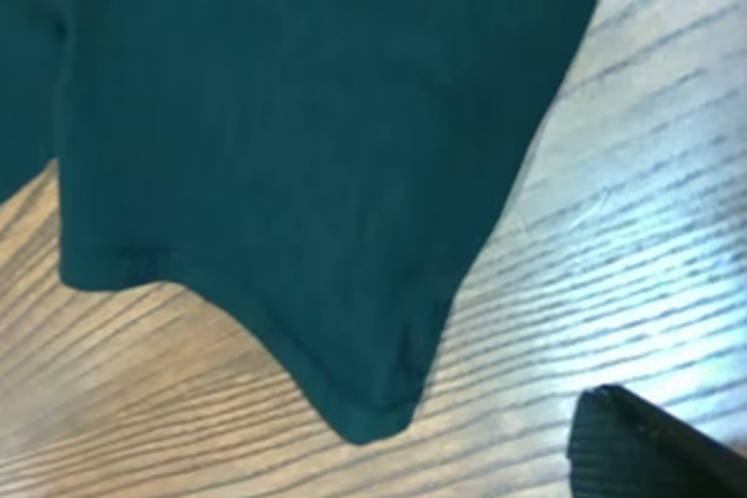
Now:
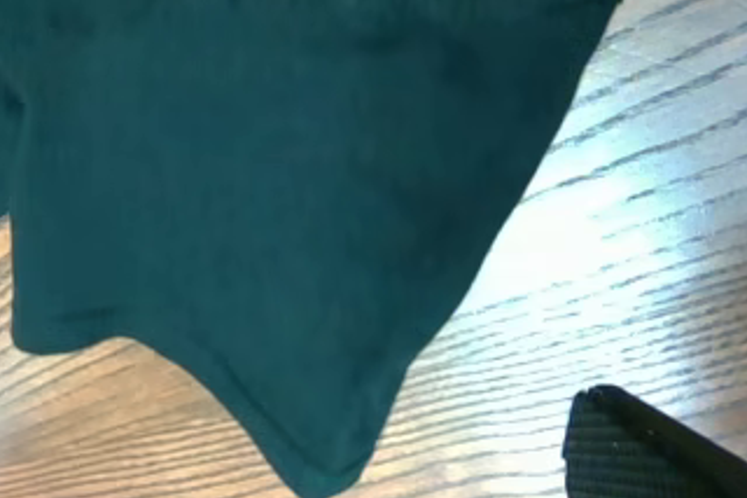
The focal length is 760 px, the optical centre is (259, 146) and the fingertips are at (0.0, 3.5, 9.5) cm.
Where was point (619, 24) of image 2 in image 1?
out of view
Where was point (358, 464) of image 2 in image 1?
[404, 405]
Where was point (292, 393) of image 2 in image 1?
[335, 329]
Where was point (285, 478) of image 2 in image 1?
[329, 419]
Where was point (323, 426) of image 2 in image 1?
[363, 358]
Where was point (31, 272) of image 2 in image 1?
[77, 209]
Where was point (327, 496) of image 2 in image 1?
[374, 443]
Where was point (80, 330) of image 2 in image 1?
[126, 270]
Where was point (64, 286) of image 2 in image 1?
[109, 223]
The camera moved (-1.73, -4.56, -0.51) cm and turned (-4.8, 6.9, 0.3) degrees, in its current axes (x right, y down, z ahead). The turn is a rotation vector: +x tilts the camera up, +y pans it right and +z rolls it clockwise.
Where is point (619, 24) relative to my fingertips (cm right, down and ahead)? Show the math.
Same point in image 1: out of view, so can't triangulate
Depth by eye ≈ 17.9 cm
Right of the camera = (x − centre x) × depth ÷ focal length = (619 − 259) × 17.9 ÷ 760 = 8.5 cm
Down from the camera = (y − centre y) × depth ÷ focal length = (24 − 146) × 17.9 ÷ 760 = -2.9 cm
Offset = (right, down, depth) − fingertips = (8.5, -2.9, 17.9) − (0.0, 3.5, 9.5) = (8.5, -6.4, 8.4) cm
Would the fingertips close on that exact spot? no
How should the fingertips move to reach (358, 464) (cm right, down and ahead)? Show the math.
Same point in image 1: (404, 405)
Lens distortion: small
Corrected for the turn = (404, 405) rotated by (4.8, -6.9, -0.3) degrees = (310, 332)
Parallax in y = 332 − 464 = -132 px
Pixels from centre = 332 − 146 = 186 px
Depth = (focal length × move down − pixels from centre × move ahead) ÷ parallax = (760 × (-4.56) − 186 × (-0.51)) ÷ (-132) = (-3465.6 − (-94.86)) ÷ (-132) = -3370.74 ÷ (-132) = 25.5 cm
Right of the camera = (x − centre x) × depth ÷ focal length = (358 − 259) × 25.5 ÷ 760 = 3.3 cm
Down from the camera = (y − centre y) × depth ÷ focal length = (464 − 146) × 25.5 ÷ 760 = 10.7 cm
Offset = (right, down, depth) − fingertips = (3.3, 10.7, 25.5) − (0.0, 3.5, 9.5) = (3.3, 7.2, 16.0) cm
Would the fingertips close on that exact spot? no
